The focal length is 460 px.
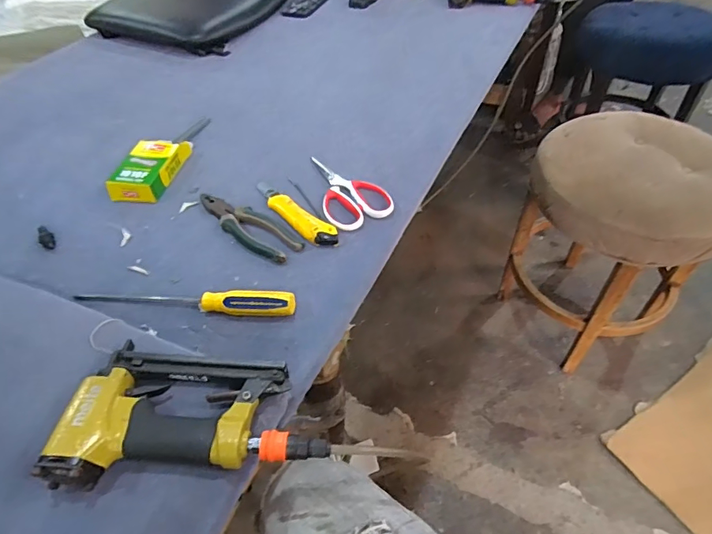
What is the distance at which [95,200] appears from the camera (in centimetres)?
73.3

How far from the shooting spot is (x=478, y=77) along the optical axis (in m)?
0.940

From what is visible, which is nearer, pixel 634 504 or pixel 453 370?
pixel 634 504

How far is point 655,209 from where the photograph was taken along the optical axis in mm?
900

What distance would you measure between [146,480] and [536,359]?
3.837 feet

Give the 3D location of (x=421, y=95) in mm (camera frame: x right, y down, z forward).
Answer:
(131, -343, 912)

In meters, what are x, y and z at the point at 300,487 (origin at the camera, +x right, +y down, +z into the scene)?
(-0.056, 0.224, 0.465)

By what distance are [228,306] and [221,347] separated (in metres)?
0.050

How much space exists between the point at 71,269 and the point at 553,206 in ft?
3.023

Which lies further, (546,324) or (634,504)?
(546,324)

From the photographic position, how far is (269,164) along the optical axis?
2.538ft

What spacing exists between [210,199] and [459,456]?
0.879 m

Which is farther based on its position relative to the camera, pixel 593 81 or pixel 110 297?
pixel 593 81

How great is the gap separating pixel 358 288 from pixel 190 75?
714mm

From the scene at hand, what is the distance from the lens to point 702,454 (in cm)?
115.1

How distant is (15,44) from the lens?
1.387 meters

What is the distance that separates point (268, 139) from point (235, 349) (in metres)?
0.441

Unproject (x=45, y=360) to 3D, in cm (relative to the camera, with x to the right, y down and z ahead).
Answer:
(-34.9, 10.5, 51.2)

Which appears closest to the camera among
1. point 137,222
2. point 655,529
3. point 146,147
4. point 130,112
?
point 137,222

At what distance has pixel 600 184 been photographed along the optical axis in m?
0.962

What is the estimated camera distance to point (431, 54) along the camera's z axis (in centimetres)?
101.6

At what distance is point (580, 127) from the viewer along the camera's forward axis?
1.104m

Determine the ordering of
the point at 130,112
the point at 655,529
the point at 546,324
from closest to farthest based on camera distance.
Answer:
the point at 130,112, the point at 655,529, the point at 546,324
